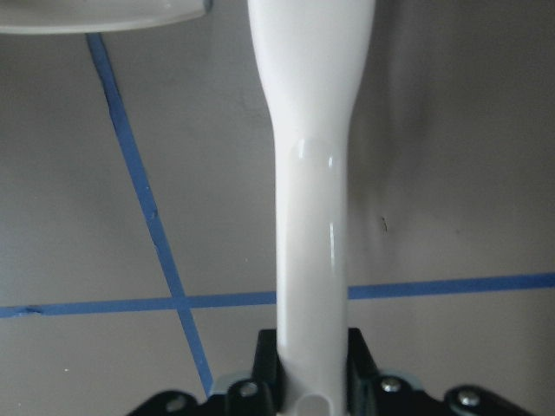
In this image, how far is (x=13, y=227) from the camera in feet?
0.877

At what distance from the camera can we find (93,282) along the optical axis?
27.3 centimetres

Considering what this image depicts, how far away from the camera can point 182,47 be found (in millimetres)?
204

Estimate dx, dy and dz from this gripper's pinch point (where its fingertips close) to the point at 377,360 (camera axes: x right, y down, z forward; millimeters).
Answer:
(50, 40, 98)

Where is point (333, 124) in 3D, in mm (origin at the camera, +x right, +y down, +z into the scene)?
(16, -26, 129)

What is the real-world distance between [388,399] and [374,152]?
0.426 ft

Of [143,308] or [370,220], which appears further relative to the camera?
[143,308]

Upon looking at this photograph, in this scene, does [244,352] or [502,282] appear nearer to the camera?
[502,282]

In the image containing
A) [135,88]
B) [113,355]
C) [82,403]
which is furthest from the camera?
[82,403]

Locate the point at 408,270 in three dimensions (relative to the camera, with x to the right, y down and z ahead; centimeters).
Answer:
(7.2, 3.8, 23.0)

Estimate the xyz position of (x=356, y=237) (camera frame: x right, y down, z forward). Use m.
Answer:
(0.042, 0.018, 0.227)

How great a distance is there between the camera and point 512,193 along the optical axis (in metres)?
0.204

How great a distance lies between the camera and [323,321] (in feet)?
0.421

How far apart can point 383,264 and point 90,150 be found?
7.23 inches

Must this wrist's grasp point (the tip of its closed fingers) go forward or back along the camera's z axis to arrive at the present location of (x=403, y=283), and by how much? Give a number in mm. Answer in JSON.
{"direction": "forward", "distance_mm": 74}

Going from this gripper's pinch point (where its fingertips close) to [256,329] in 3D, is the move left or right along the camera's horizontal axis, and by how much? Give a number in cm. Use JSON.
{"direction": "left", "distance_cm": 2.8}

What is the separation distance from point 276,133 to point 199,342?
19.1cm

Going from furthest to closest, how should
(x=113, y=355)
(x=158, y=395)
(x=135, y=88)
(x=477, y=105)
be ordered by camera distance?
(x=113, y=355)
(x=135, y=88)
(x=477, y=105)
(x=158, y=395)

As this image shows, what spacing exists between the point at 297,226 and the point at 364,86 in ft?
0.325

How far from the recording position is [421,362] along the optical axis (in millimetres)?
253

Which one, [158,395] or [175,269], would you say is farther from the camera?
[175,269]

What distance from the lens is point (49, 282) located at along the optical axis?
280 millimetres

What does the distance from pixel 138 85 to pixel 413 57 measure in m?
0.142

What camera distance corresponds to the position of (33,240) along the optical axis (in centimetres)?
26.8

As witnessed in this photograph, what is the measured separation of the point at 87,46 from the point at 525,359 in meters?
0.308

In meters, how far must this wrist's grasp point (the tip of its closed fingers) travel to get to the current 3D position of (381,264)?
0.089

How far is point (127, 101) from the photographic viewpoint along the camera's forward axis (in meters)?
0.219
